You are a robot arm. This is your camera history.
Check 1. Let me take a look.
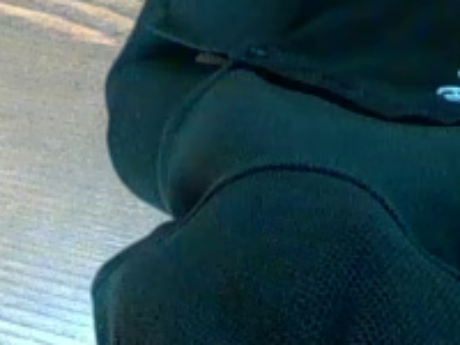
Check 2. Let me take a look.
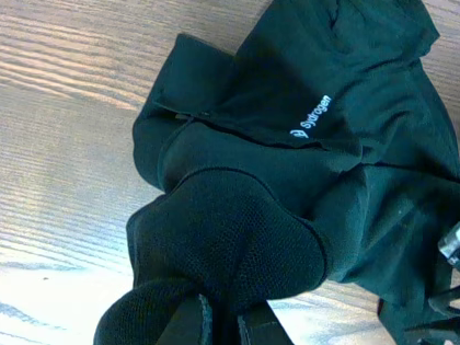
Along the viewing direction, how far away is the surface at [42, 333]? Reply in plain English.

Estimated at 37.3 cm.

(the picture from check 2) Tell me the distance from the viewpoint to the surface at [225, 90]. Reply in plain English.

Looks like 39.3 cm.

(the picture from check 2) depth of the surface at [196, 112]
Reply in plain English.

Estimated at 37.9 cm.

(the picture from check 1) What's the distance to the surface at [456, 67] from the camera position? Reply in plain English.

It's about 38.4 cm away.

